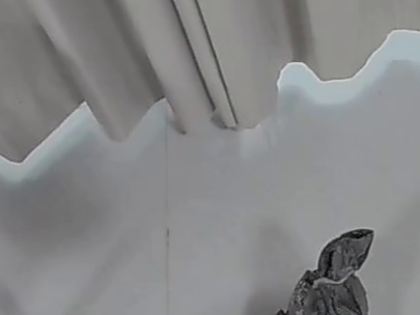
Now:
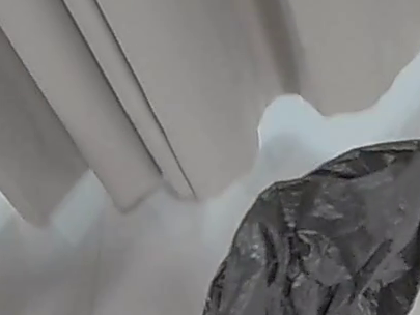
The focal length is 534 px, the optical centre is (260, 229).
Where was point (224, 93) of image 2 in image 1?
[260, 55]
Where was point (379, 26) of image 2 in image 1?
[362, 27]
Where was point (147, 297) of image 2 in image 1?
[206, 190]
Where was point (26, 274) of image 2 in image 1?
[111, 174]
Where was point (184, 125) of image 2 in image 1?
[238, 85]
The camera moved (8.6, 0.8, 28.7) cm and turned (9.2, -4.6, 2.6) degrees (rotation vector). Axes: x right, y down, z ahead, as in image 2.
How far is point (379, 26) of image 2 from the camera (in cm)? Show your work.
In image 1: (362, 27)
Lens distortion: too large to triangulate
Estimated depth: about 45.4 cm
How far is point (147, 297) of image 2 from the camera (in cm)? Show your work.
In image 1: (206, 190)
Lens distortion: small
Without the rotation = (206, 190) rotated by (-9.2, 4.6, -2.6) degrees = (249, 277)
Disparity in x = 249 - 147 = 102 px
Pixels from centre = 249 - 260 = -11 px
Depth = (focal length * move right - pixels from centre * move ahead) / disparity = (534 * 8.6 - (-11) * 28.7) / 102 = (4592.4 - (-315.7)) / 102 = 4908.1 / 102 = 48.1 cm
